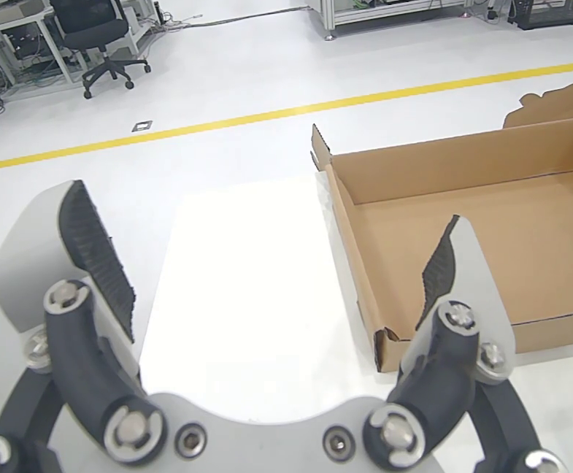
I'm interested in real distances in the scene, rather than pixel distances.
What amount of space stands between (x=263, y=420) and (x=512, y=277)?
10.32 inches

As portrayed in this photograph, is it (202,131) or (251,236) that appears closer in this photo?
(251,236)

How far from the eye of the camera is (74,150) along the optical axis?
2122 mm

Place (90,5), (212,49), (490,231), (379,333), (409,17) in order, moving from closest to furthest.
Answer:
(379,333) < (490,231) < (90,5) < (409,17) < (212,49)

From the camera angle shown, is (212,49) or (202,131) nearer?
(202,131)

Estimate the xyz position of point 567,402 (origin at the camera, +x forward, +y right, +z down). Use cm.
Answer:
(26.5, 20.4, 12.1)

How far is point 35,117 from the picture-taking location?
8.503 ft

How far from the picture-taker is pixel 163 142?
2003mm

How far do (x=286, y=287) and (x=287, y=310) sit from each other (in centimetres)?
2.7

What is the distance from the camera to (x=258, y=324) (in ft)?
1.145

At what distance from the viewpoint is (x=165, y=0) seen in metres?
4.625

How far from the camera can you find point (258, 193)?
48.4 cm

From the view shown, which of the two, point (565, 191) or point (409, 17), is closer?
point (565, 191)

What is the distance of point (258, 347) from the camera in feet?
1.091

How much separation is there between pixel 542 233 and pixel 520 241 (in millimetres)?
26

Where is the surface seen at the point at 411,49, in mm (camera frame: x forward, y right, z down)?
(2451, 920, -1365)

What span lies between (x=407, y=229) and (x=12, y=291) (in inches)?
14.89

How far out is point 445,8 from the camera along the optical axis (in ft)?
9.584

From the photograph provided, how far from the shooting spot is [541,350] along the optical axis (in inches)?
11.22

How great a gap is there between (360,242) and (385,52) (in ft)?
8.408

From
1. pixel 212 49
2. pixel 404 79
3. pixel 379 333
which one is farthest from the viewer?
pixel 212 49

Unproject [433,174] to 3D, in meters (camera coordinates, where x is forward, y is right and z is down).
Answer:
(0.422, 0.177, -0.075)

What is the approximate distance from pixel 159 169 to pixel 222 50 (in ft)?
6.043
